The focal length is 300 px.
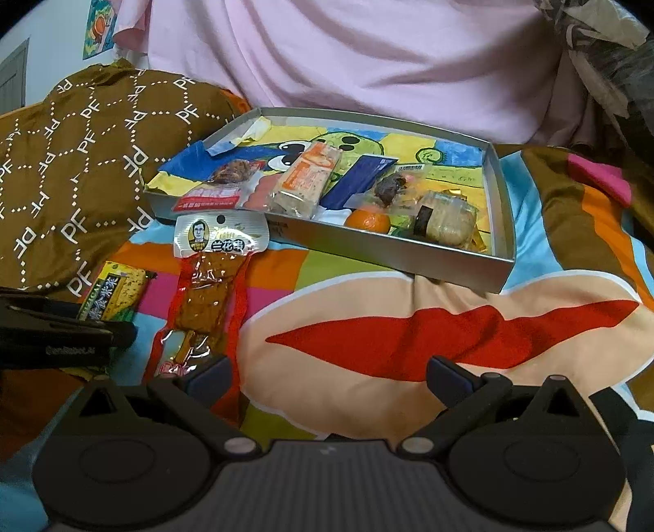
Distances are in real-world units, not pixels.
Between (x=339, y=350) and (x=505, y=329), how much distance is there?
117 mm

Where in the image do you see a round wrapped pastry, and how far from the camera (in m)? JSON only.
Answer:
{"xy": [447, 222], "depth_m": 0.206}

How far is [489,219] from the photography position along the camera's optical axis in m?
0.27

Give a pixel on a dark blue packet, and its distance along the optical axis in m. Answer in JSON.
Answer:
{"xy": [359, 179], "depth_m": 0.293}

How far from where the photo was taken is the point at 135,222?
285 mm

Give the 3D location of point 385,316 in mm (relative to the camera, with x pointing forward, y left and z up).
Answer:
(212, -39, -22)

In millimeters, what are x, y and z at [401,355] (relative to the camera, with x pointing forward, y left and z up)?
(195, -48, -47)

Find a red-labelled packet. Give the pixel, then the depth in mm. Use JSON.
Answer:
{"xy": [212, 196], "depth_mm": 241}

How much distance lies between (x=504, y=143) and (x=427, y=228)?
316mm

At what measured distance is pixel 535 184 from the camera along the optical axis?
25.8 centimetres

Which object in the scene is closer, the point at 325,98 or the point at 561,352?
the point at 561,352

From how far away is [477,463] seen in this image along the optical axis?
46mm

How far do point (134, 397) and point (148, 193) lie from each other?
268mm

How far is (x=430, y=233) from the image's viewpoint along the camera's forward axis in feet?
0.68

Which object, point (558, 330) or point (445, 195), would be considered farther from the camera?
point (445, 195)

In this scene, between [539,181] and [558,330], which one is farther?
[539,181]

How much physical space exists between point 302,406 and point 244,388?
0.04 m

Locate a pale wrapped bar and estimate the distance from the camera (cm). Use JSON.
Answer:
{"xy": [306, 184], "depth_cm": 23.2}

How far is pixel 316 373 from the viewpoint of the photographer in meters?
0.19

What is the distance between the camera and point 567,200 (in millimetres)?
239

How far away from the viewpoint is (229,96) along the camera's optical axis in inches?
15.43
